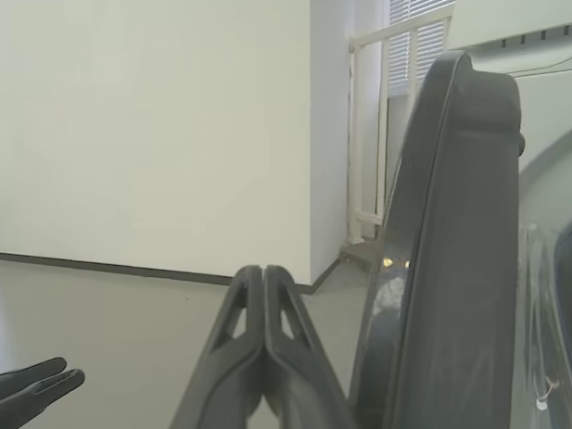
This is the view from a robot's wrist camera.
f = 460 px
how far past point (190, 53) is point (31, 138), depth-wise
(in metres) Digits only.
0.3
Report the depth value at point (139, 225). (in metres) Digits only.
2.0
Tell me the distance from the viewpoint to point (285, 4). (in metres) Digits only.
1.6
Can you measure point (190, 53) to point (139, 225)? (in metres) Digits only.
0.8
